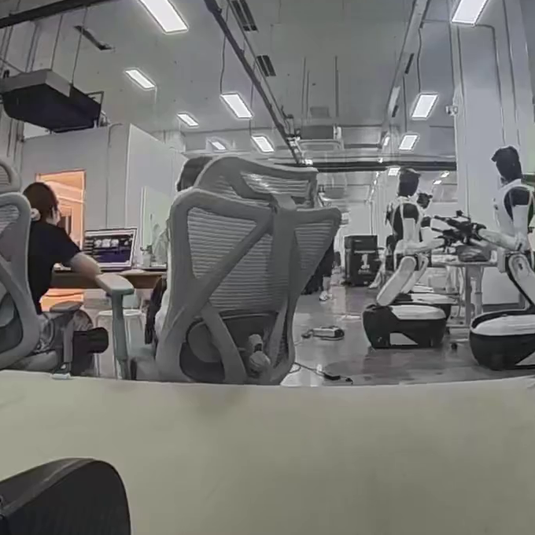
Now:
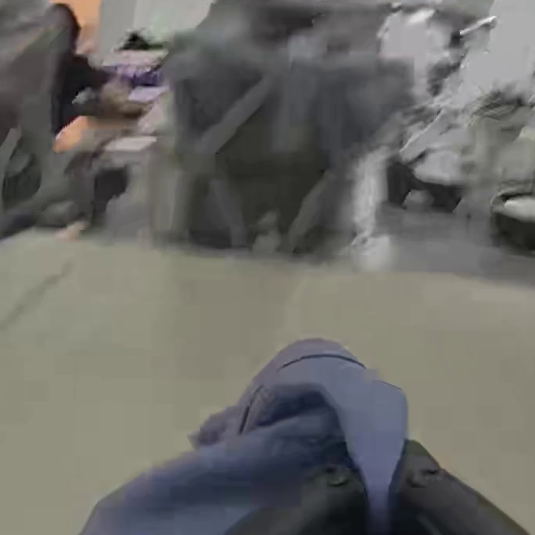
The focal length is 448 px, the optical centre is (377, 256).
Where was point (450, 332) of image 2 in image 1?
[342, 421]
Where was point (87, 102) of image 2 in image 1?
[68, 269]
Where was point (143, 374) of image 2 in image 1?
[66, 451]
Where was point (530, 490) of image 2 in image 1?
[359, 527]
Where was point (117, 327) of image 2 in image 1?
[58, 426]
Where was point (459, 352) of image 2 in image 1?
[342, 434]
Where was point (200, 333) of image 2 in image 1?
[121, 429]
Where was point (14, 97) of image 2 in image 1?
out of view
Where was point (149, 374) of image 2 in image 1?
[71, 451]
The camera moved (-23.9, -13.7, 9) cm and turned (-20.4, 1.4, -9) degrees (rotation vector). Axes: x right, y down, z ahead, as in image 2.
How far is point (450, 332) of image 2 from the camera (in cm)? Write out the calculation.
In image 1: (342, 421)
Lens distortion: too large to triangulate
Estimated depth ≈ 76.8 cm
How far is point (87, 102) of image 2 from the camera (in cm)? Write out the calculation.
In image 1: (68, 269)
Lens distortion: too large to triangulate
Estimated depth ≈ 128.7 cm
